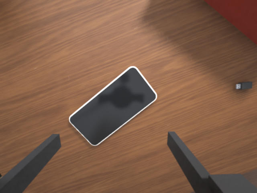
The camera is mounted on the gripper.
**Question:** Determine whether the phone is within 2 inches of the end-effector fingertips. (yes/no)
**Answer:** no

**Question:** Is the plug within a radius of 20 inches around the gripper fingertips? (yes/no)
**Answer:** yes

